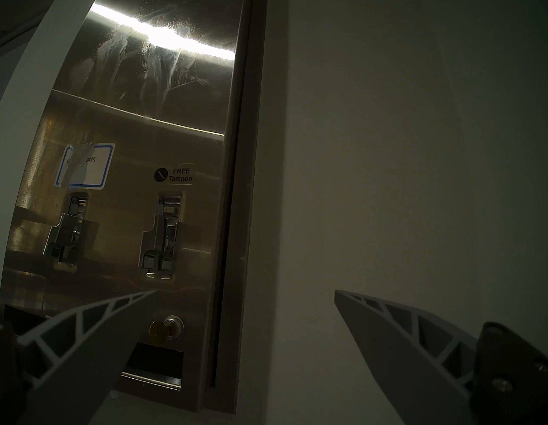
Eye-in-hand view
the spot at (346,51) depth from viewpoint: 0.352 metres
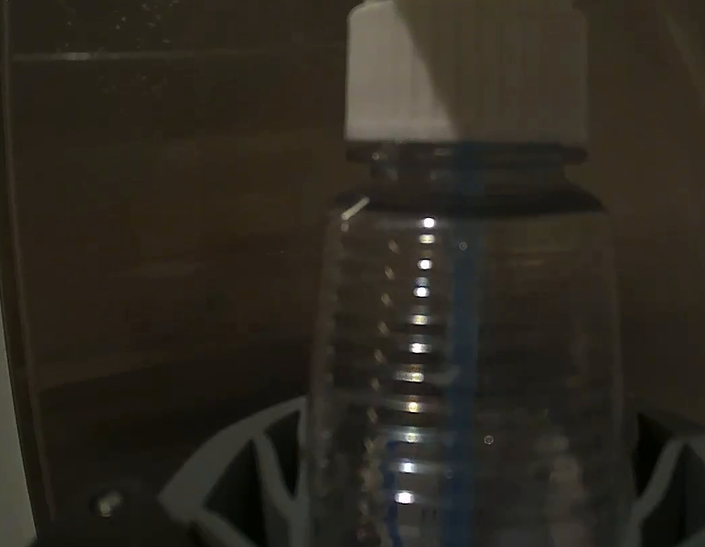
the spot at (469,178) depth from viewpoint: 0.079 metres
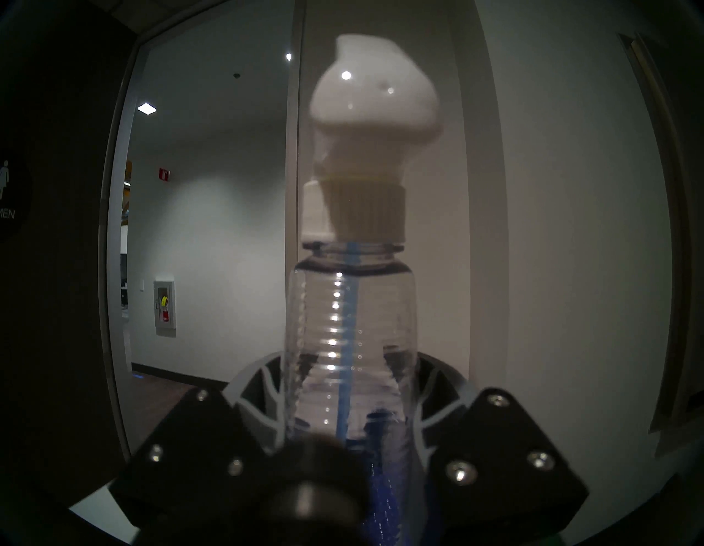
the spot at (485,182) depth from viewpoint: 0.456 metres
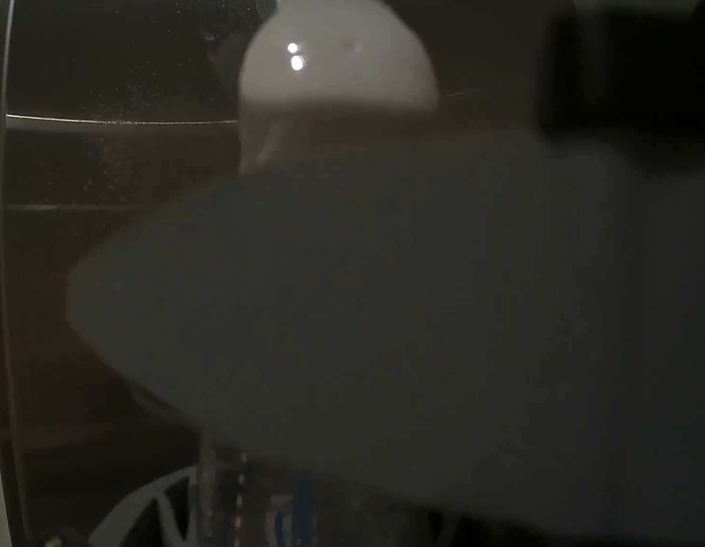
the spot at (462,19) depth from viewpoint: 0.243 metres
